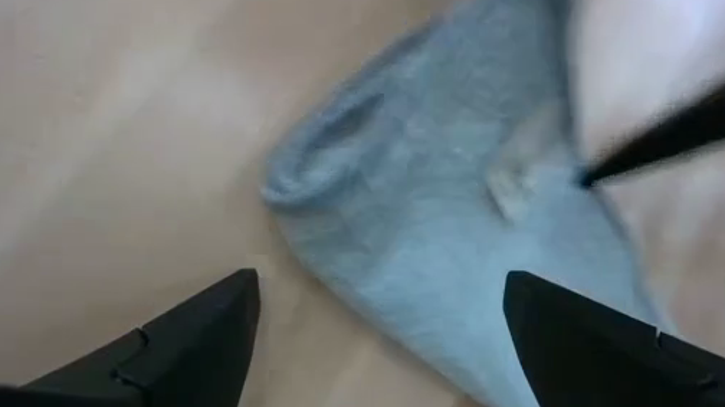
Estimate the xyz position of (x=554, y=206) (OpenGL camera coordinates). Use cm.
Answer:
(7.2, -0.1, -17.7)

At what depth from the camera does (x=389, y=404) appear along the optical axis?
14.3cm

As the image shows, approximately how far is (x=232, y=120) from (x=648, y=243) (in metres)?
0.221

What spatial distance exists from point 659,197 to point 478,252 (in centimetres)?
14.7

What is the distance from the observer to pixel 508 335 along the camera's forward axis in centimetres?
16.2

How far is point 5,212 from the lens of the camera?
0.083m

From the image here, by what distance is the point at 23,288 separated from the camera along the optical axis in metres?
0.085

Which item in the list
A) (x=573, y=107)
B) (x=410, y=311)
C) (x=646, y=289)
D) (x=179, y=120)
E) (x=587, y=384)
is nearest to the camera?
(x=587, y=384)

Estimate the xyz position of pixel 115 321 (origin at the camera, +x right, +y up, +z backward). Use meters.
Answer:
(-0.052, -0.025, -0.095)

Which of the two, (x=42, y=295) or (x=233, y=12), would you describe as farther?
(x=233, y=12)

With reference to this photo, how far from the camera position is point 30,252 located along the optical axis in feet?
0.281

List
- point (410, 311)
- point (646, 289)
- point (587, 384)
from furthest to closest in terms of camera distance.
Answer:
point (646, 289)
point (410, 311)
point (587, 384)

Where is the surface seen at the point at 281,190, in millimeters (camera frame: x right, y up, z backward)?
(-20, 3, -112)

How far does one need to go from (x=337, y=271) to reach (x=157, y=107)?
0.196ft

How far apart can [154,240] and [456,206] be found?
8.9 centimetres

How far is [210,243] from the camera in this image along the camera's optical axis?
0.107 m

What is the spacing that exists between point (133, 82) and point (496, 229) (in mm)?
117

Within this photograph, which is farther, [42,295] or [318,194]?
[318,194]

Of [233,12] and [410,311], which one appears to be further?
[410,311]

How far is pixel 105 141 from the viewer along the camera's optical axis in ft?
0.303

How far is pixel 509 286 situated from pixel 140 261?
0.266 ft

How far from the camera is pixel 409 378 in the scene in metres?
0.147

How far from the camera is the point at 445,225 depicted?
144mm
